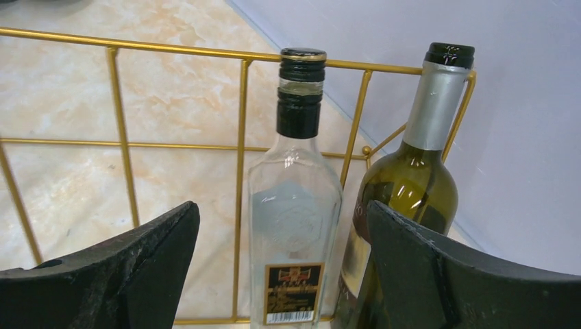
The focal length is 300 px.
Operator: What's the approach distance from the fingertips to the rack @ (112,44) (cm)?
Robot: 9.4 cm
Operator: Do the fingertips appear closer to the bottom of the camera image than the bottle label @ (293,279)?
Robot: no
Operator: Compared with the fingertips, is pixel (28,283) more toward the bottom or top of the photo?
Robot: bottom
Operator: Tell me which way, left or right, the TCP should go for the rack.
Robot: left
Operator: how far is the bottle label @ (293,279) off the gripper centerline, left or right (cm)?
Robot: right by 0.6 cm
